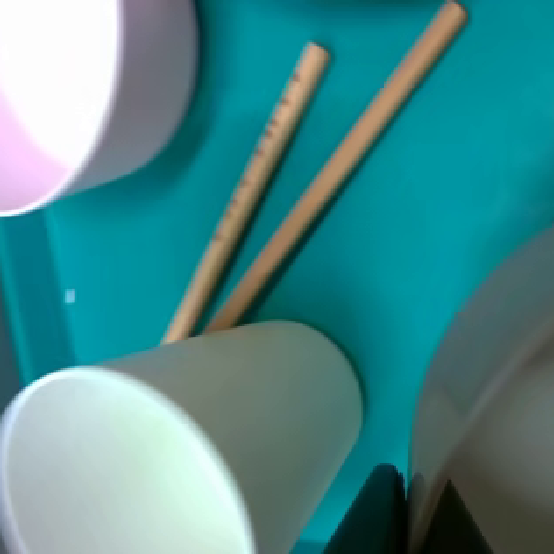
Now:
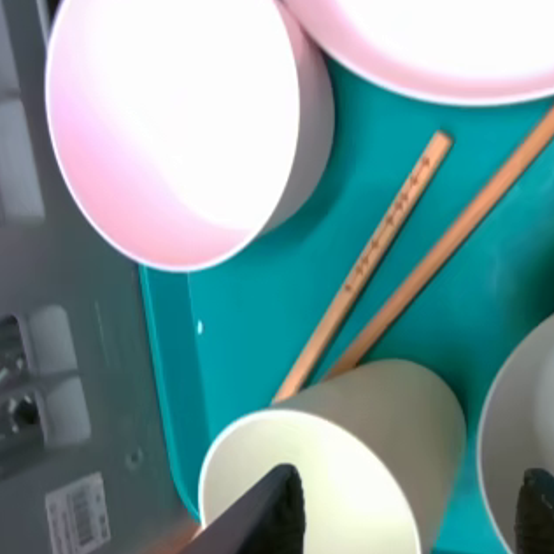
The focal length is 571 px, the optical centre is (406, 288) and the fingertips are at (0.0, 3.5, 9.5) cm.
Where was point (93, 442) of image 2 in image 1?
out of view
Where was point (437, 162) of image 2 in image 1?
[313, 78]
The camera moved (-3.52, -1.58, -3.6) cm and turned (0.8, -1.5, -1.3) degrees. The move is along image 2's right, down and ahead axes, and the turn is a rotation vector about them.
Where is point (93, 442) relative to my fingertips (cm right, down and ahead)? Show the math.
Same point in image 1: out of view, so can't triangulate
Depth by eye: about 25.0 cm
Right of the camera: about -13.9 cm
Down from the camera: about 6.8 cm
Offset = (right, down, depth) - fingertips = (-13.9, 6.8, 25.0) - (0.0, 3.5, 9.5) = (-13.9, 3.3, 15.5) cm
Between the fingers? no
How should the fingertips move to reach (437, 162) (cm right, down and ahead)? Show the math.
Same point in image 1: (313, 78)
Lens distortion: small
With the camera's turn undone = (313, 78) rotated by (-0.8, 1.5, 1.3) degrees = (333, 86)
Disparity in x = 333 - 437 = -104 px
Pixels from centre = 333 - 406 = -73 px
Depth = (focal length * move right - pixels from centre * move ahead) / disparity = (571 * (-3.52) - (-73) * (-3.6)) / (-104) = (-2009.92 - 262.8) / (-104) = -2272.72 / (-104) = 21.9 cm
Right of the camera = (x - centre x) * depth / focal length = (437 - 406) * 21.9 / 571 = 1.2 cm
Down from the camera = (y - centre y) * depth / focal length = (162 - 288) * 21.9 / 571 = -4.8 cm
Offset = (right, down, depth) - fingertips = (1.2, -4.8, 21.9) - (0.0, 3.5, 9.5) = (1.2, -8.3, 12.4) cm
Between the fingers? no
